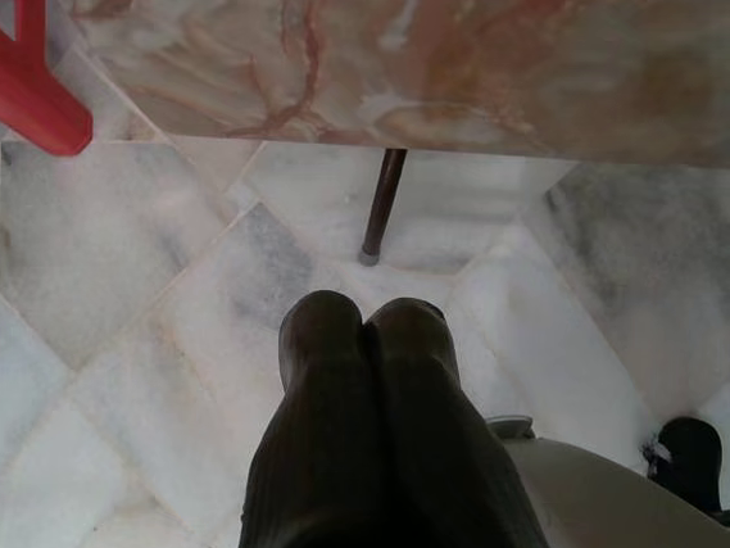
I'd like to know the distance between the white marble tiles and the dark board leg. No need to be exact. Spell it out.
Thirty-nine centimetres
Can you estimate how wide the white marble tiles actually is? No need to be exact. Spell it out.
Thirty centimetres
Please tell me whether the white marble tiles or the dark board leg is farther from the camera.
The white marble tiles
